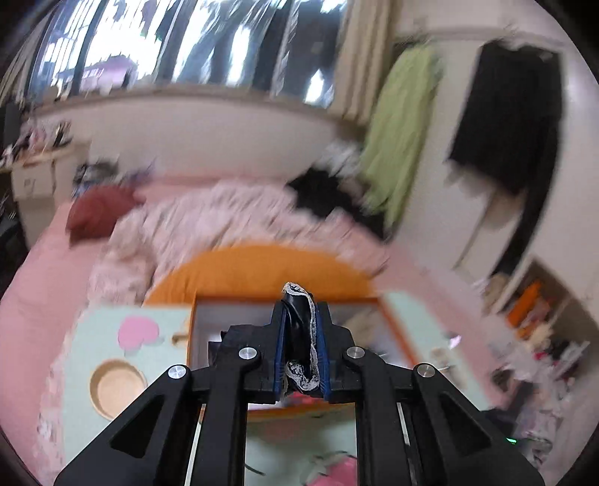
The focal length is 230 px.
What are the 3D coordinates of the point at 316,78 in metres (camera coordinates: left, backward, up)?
(-0.134, -1.272, 1.203)

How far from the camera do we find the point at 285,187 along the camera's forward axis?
4.332 feet

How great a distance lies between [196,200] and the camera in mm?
839

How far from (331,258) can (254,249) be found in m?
0.135

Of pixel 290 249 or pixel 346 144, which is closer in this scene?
pixel 290 249

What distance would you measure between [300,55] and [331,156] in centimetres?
78.2

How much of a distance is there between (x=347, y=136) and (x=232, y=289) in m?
1.465

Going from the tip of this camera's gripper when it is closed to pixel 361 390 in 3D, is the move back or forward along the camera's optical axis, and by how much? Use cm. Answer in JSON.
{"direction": "back", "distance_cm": 7.1}

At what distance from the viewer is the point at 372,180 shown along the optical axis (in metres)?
1.213

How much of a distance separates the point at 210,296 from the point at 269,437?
0.513 ft

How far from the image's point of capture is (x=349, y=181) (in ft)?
4.527

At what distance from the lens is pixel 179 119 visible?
1.022 m

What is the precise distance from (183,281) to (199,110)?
1.184 metres

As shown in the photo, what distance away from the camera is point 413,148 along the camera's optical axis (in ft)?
3.296

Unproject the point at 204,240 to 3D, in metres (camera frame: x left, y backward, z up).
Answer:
(0.256, -0.596, 0.028)

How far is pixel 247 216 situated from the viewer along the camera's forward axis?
2.392 ft

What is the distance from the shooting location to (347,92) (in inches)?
43.69

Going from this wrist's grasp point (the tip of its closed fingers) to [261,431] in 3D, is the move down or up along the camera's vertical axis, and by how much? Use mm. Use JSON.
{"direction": "down", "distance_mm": 140}

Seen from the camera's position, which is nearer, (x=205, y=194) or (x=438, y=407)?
(x=438, y=407)

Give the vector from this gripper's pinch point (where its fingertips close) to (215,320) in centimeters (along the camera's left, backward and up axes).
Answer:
(8.9, -10.1, -4.1)

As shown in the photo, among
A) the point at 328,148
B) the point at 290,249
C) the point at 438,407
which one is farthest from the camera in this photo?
the point at 328,148

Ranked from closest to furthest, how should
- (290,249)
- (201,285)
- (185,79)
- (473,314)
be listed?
(201,285)
(290,249)
(473,314)
(185,79)

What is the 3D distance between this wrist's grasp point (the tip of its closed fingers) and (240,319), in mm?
139

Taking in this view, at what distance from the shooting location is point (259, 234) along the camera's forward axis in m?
0.692

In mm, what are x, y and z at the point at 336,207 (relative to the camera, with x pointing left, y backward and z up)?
(-206, -1201, 231)

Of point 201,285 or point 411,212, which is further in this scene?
point 411,212

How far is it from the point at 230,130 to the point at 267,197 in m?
0.551
